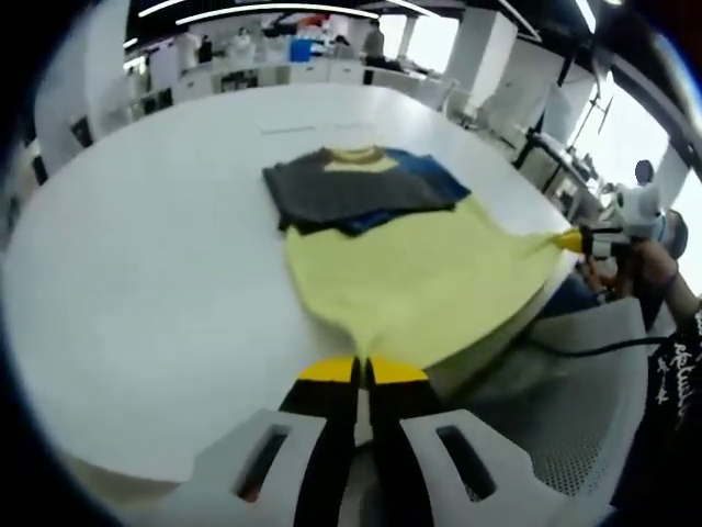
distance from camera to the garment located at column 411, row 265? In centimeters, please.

27.0 cm

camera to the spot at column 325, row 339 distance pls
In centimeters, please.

20.8 cm

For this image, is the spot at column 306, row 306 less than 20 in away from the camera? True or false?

True

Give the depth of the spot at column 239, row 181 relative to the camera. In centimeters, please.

32.8 cm

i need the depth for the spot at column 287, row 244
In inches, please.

10.3 in

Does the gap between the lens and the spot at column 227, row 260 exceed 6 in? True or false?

True

